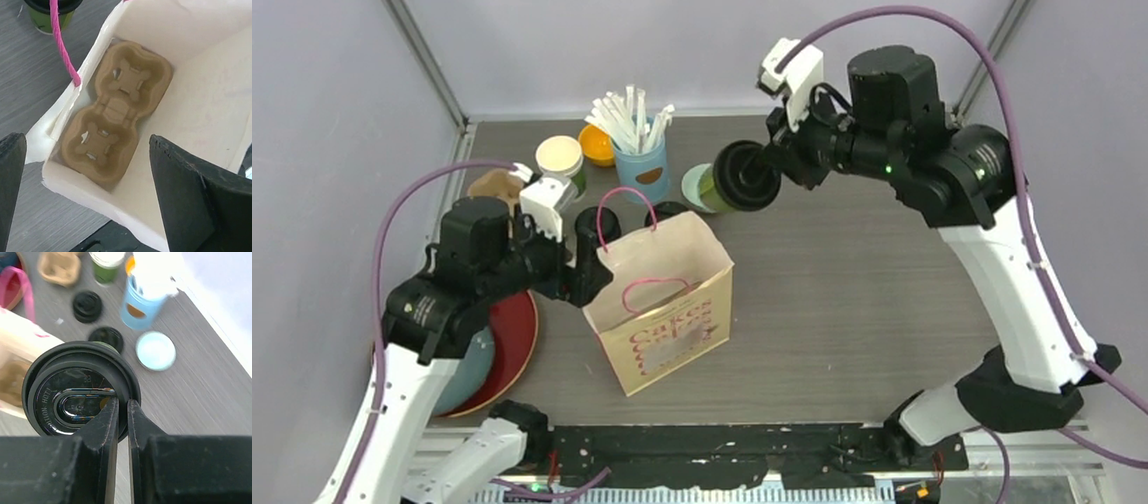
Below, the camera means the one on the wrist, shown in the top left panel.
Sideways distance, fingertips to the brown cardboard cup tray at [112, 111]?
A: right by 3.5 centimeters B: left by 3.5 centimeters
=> A: right by 3.5 centimeters
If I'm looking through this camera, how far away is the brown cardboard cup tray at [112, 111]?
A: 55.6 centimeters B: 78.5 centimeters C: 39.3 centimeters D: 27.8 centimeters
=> C: 39.3 centimeters
